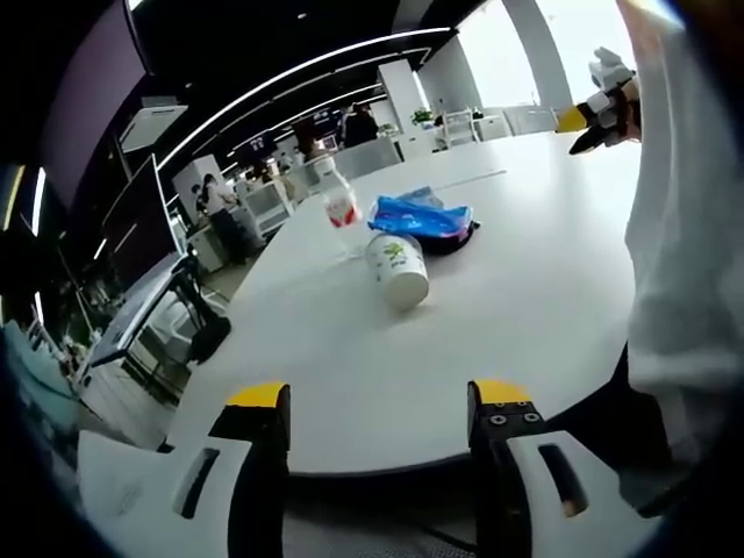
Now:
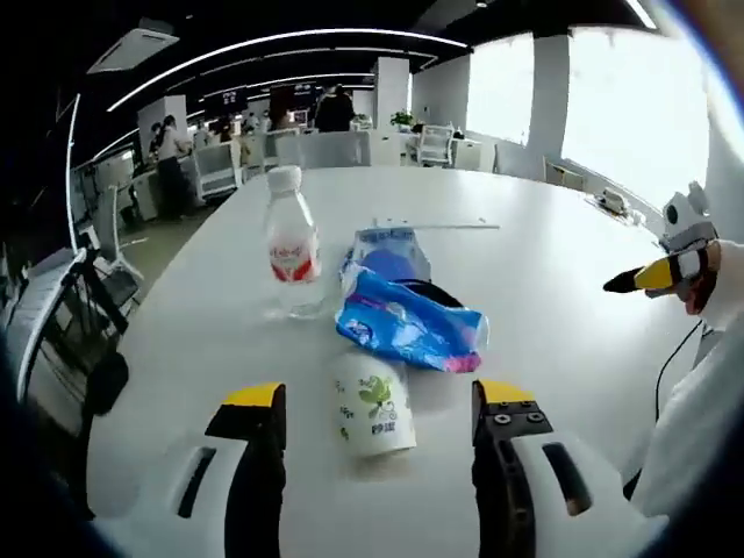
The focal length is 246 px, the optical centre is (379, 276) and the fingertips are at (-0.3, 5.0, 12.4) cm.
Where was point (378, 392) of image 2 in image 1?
[395, 248]
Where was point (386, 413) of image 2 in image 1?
[400, 257]
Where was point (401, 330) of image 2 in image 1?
[408, 222]
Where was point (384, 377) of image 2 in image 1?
[399, 243]
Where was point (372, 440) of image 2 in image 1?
[393, 269]
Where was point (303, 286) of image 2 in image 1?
[353, 228]
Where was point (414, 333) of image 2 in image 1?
[418, 222]
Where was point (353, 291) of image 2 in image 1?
[378, 210]
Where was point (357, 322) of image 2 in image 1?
[380, 223]
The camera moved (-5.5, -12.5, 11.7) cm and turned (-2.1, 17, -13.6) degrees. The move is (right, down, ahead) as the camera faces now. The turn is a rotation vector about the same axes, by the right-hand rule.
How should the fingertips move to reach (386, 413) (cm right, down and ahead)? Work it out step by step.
Match in image 1: (400, 257)
Lens distortion: too large to triangulate
Depth by eye ≈ 14.3 cm
Right of the camera ≈ 0.5 cm
Down from the camera ≈ 9.0 cm
Offset = (right, down, depth) − fingertips = (0.5, 9.0, 14.3) − (-0.3, 5.0, 12.4) = (0.8, 4.0, 1.9) cm
Between the fingers? no
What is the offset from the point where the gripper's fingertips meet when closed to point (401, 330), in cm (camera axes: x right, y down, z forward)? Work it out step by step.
Match in image 1: (408, 222)
Lens distortion: small
Without the rotation = (408, 222) rotated by (2.1, -17, 13.6) degrees = (348, 212)
Shift in y = 212 − 330 = -118 px
Pixels from centre = 212 − 276 = -64 px
Depth = (focal length × move down − pixels from centre × move ahead) ÷ shift = (246 × (-12.5) − (-64) × 11.7) ÷ (-118) = (-3075 − (-748.8)) ÷ (-118) = -2326.2 ÷ (-118) = 19.7 cm
Right of the camera ≈ 1.8 cm
Down from the camera ≈ 4.5 cm
Offset = (right, down, depth) − fingertips = (1.8, 4.5, 19.7) − (-0.3, 5.0, 12.4) = (2.1, -0.5, 7.3) cm
Between the fingers? no
